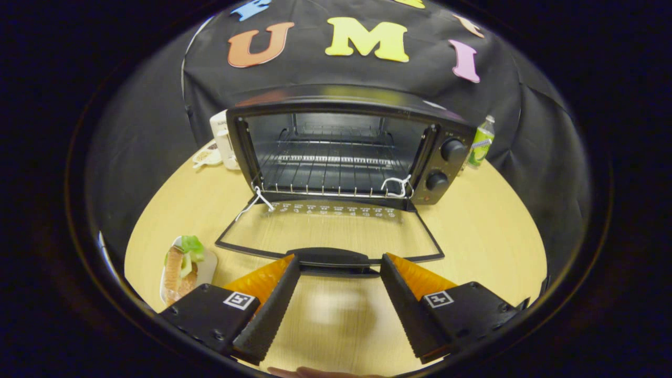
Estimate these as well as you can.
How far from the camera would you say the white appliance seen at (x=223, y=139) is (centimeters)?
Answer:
26.6
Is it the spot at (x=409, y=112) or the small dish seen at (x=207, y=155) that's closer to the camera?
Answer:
spot at (x=409, y=112)
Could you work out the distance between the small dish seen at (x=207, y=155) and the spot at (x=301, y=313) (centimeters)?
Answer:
51.8
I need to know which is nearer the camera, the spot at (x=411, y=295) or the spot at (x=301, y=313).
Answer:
spot at (x=411, y=295)
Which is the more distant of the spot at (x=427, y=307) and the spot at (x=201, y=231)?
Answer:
spot at (x=201, y=231)
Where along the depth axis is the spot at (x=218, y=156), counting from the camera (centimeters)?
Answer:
38.6
